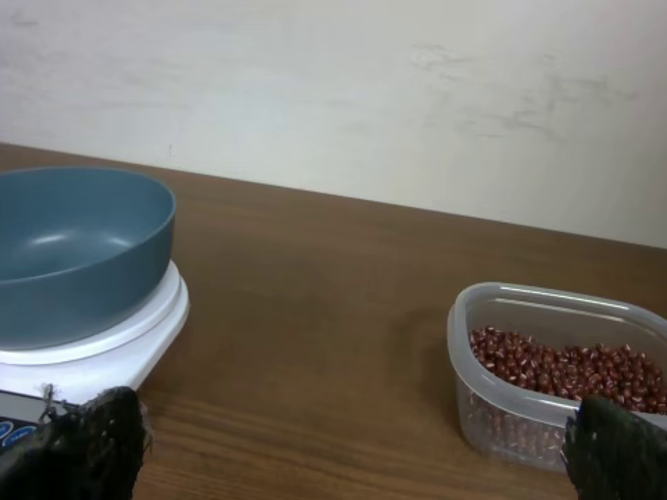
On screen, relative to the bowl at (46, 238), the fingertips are lower.
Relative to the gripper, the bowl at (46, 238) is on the left.
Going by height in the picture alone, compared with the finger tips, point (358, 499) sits lower.
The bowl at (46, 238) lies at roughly 35.7 cm from the camera.
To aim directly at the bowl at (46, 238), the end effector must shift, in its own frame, down.
